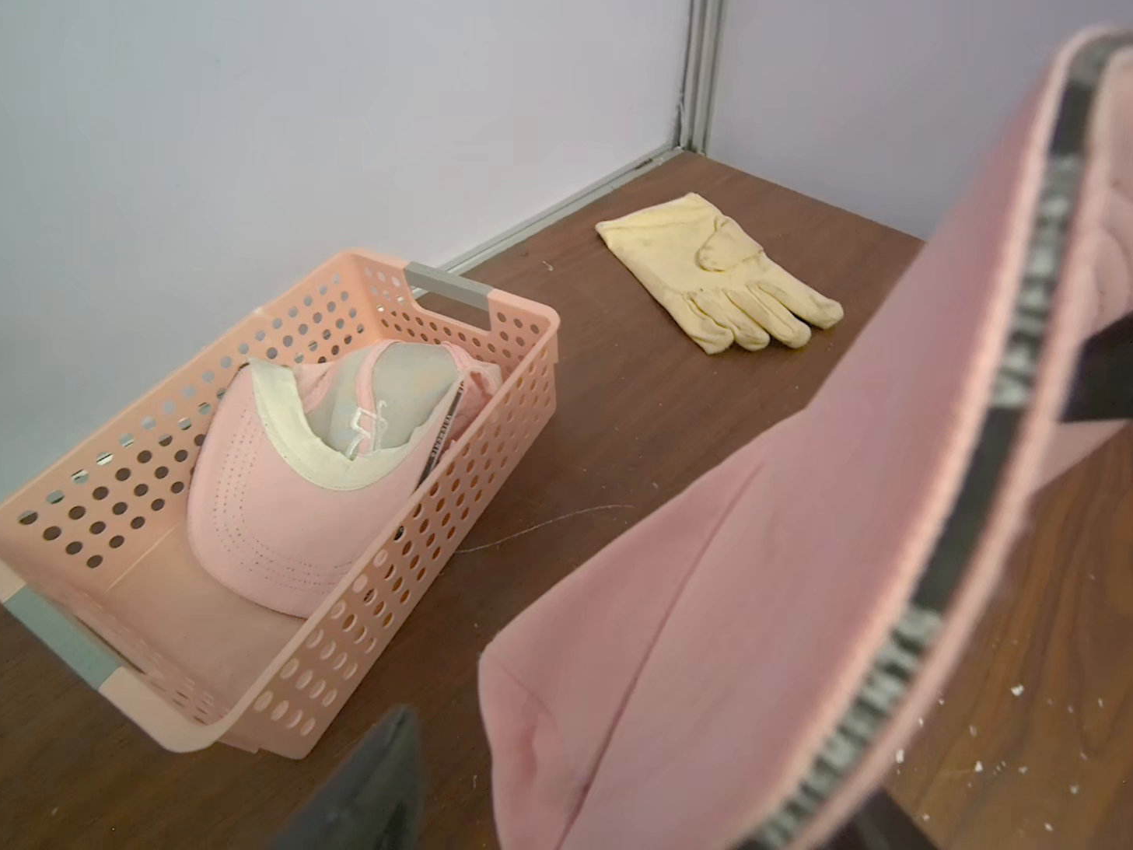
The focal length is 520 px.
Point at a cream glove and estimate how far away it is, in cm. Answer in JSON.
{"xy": [725, 291], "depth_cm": 49.5}
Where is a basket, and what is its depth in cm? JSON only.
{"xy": [207, 666], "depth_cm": 30.3}
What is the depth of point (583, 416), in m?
0.418
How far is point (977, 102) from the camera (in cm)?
49.8
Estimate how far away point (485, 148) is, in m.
0.534
